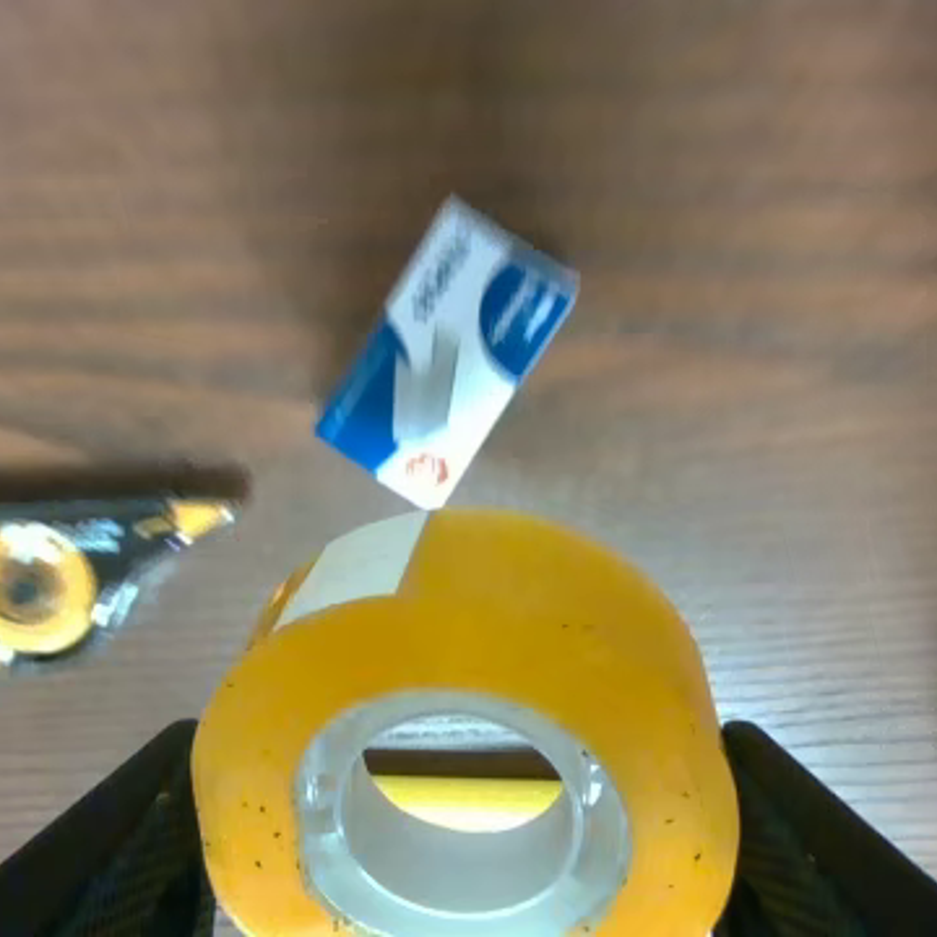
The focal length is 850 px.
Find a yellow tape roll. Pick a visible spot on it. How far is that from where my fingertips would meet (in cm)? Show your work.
Where the fingertips would meet: pixel (448, 769), depth ≈ 9.5 cm
Yellow tape roll: pixel (469, 612), depth ≈ 7.6 cm
Forward = object depth - fingertip depth = 7.6 - 9.5 = -1.9 cm
Right of the fingertips ≈ 0.2 cm
Down from the fingertips ≈ -2.1 cm
Total distance = √(forward² + right² + down²) = √((-1.9)² + 0.2² + (-2.1)²) = 2.8 cm
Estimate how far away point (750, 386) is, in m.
0.178
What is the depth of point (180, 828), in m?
0.079
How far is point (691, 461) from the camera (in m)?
0.181
